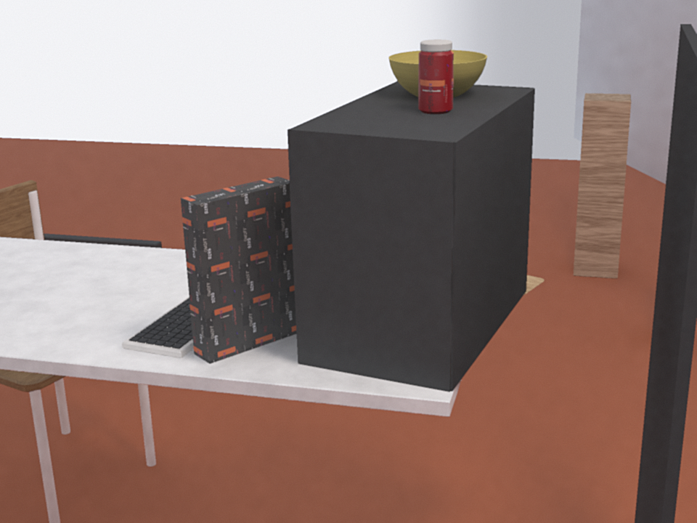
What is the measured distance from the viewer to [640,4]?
5.847 meters

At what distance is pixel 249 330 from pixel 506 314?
512 mm

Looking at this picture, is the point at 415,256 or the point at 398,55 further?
the point at 398,55

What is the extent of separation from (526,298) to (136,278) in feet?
7.643

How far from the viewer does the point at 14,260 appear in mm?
2316

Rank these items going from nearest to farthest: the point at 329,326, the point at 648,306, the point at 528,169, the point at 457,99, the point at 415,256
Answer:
1. the point at 415,256
2. the point at 329,326
3. the point at 457,99
4. the point at 528,169
5. the point at 648,306

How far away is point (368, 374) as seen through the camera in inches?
66.84

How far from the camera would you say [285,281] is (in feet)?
5.993

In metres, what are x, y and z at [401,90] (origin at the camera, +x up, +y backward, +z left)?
(0.339, -1.919, -0.106)

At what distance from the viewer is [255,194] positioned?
1.730m

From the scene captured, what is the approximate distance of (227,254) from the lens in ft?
5.661

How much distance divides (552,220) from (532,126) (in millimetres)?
3310

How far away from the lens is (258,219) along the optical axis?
1749 mm

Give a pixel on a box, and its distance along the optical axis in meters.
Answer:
(239, 267), 1.750 meters

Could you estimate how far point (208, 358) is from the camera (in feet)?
5.781

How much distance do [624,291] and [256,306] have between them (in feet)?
9.073

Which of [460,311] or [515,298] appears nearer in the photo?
[460,311]

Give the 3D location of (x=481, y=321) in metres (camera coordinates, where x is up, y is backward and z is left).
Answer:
(-0.108, -1.753, -0.240)
